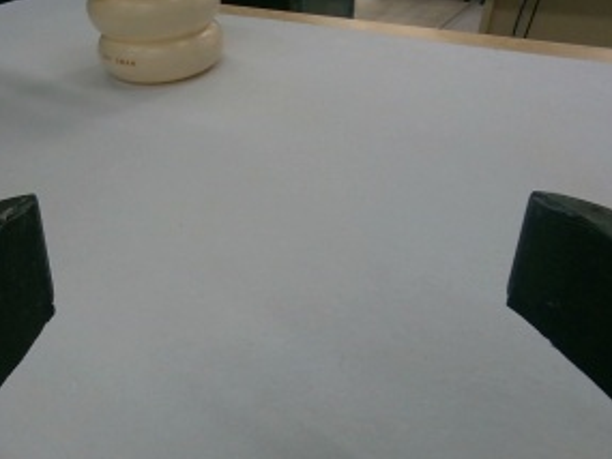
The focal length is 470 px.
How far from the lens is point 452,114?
0.31m

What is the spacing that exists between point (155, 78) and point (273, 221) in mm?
193

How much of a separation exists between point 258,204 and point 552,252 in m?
0.16

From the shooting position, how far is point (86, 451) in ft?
0.44

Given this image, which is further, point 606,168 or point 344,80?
point 344,80

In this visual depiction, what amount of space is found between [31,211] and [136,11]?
287 millimetres

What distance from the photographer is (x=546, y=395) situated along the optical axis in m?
0.16

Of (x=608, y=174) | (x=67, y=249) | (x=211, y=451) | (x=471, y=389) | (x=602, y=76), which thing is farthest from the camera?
(x=602, y=76)

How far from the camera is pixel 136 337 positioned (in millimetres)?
168

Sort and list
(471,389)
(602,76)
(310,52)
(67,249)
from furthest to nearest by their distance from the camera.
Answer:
1. (310,52)
2. (602,76)
3. (67,249)
4. (471,389)

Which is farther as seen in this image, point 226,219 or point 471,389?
point 226,219

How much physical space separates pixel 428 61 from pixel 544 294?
330mm

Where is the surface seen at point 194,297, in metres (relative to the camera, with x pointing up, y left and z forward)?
(-0.027, 0.045, 0.185)

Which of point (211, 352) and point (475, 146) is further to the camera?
point (475, 146)

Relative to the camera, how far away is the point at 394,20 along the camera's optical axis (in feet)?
9.22

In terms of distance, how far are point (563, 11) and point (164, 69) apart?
1340 millimetres

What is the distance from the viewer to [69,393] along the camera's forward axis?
150 millimetres

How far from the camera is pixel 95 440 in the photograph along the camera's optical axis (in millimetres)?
138

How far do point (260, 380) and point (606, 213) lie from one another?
11.1cm

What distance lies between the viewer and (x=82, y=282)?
0.623ft

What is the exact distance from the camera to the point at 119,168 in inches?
10.18

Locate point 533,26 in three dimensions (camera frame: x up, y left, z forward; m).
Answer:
(0.567, -0.627, 1.374)

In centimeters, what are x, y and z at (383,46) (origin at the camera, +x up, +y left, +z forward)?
(16.0, -6.6, 41.3)
